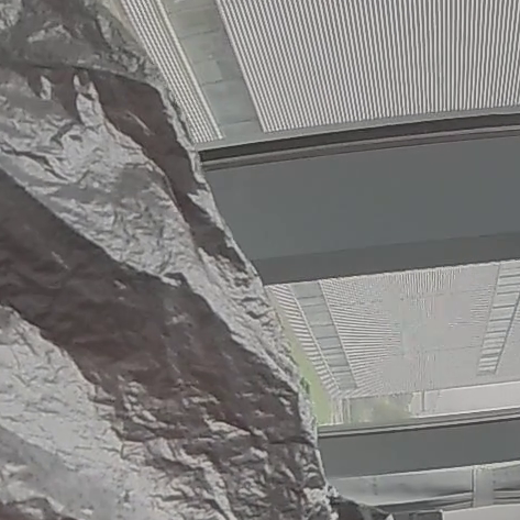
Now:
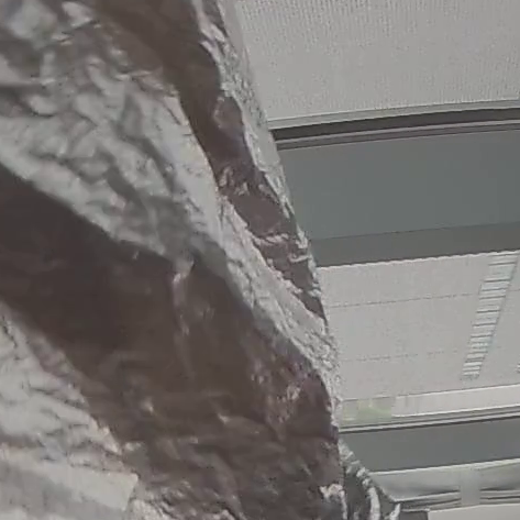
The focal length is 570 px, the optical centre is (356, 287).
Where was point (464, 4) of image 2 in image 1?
[468, 6]
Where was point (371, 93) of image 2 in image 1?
[375, 97]
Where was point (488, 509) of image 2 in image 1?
[501, 509]
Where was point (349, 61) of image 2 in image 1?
[351, 64]
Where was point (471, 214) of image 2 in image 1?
[477, 220]
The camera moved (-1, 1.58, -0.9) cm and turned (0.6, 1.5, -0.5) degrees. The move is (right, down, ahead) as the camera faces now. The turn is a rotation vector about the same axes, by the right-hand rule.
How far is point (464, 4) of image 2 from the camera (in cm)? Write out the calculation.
In image 1: (468, 6)
Lens distortion: too large to triangulate
Estimated depth: about 55.6 cm
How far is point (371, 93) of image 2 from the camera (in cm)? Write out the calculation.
In image 1: (375, 97)
Lens distortion: small
Without the rotation = (375, 97) rotated by (-0.6, -1.5, 0.5) degrees = (362, 104)
Shift in y = 104 - 93 = 11 px
Pixels from centre = 104 - 287 = -183 px
Depth = (focal length * move down - pixels from centre * move ahead) / shift = (570 * 1.58 - (-183) * (-0.9)) / 11 = (900.6 - 164.7) / 11 = 735.9 / 11 = 66.9 cm
